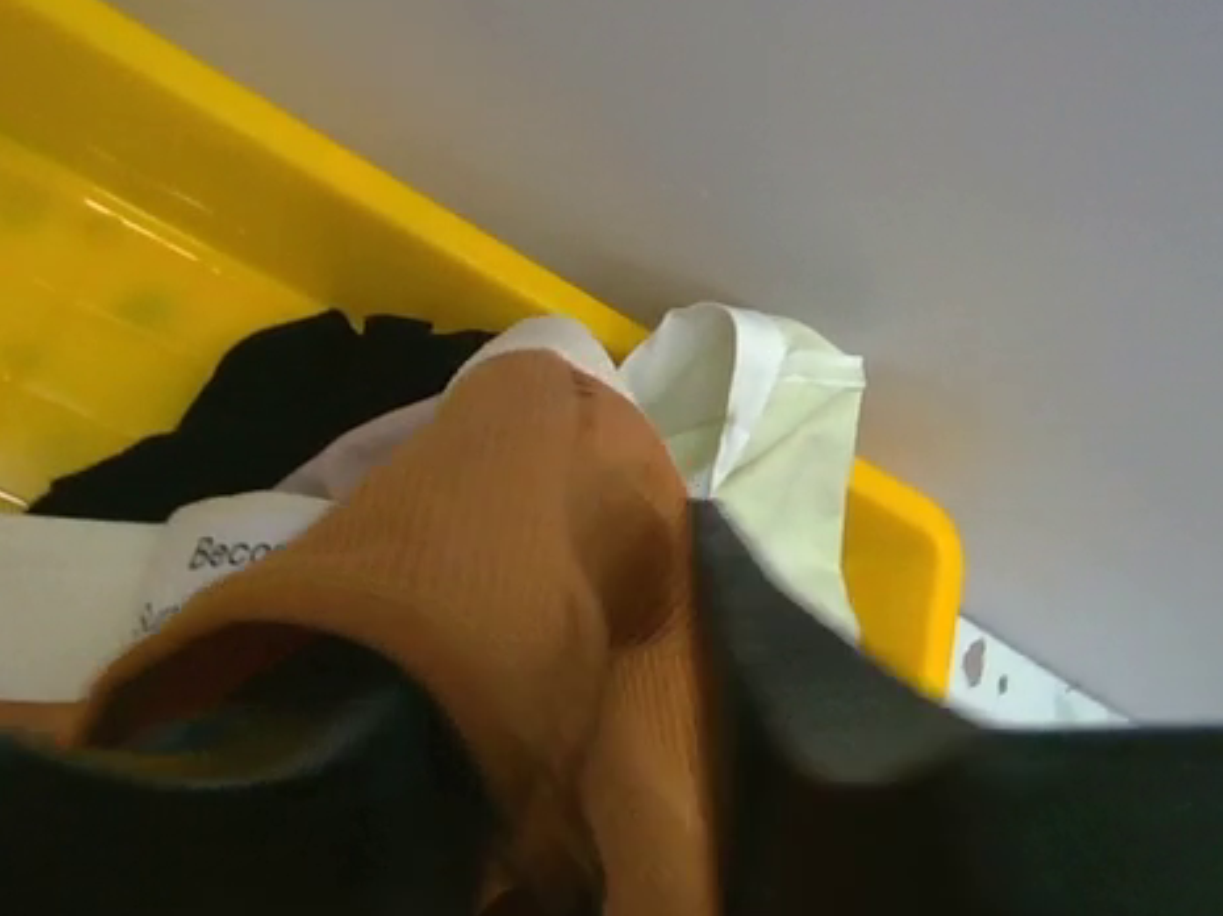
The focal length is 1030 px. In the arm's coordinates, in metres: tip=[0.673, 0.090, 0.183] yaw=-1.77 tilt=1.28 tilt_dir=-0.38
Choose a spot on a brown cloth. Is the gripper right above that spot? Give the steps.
Brown cloth: pixel (506, 561)
Where the gripper would land: (604, 517)
Error right in the image ≈ -0.025 m
Error up in the image ≈ -0.012 m
Image right, in the arm's axes = (cos(yaw), sin(yaw)) = (cos(-1.77), sin(-1.77)) = (-0.198, -0.980)
Image up, in the arm's axes = (-sin(yaw), cos(yaw)) = (0.980, -0.198)
Move = error right × image right + error up × image up = -0.025 × (-0.198, -0.980) + (-0.012) × (0.980, -0.198) = (-0.007, 0.027) m
Target = tip + move = (0.673, 0.090) + (-0.007, 0.027) = (0.666, 0.117) m
Distance to move = √((-0.007)² + 0.027²) = 0.028 m
Lined up (within 0.02 m)? 0.028 ≥ 0.02, so no
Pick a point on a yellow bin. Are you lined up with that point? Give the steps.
Yellow bin: pixel (56, 209)
Where the gripper would land: (604, 517)
Error right in the image ≈ -0.079 m
Error up in the image ≈ 0.099 m
Image right, in the arm's axes = (cos(yaw), sin(yaw)) = (cos(-1.77), sin(-1.77)) = (-0.198, -0.980)
Image up, in the arm's axes = (-sin(yaw), cos(yaw)) = (0.980, -0.198)
Move = error right × image right + error up × image up = -0.079 × (-0.198, -0.980) + 0.099 × (0.980, -0.198) = (0.113, 0.058) m
Target = tip + move = (0.673, 0.090) + (0.113, 0.058) = (0.786, 0.148) m
Distance to move = √(0.113² + 0.058²) = 0.127 m
Lined up (within 0.02 m)? 0.127 ≥ 0.02, so no
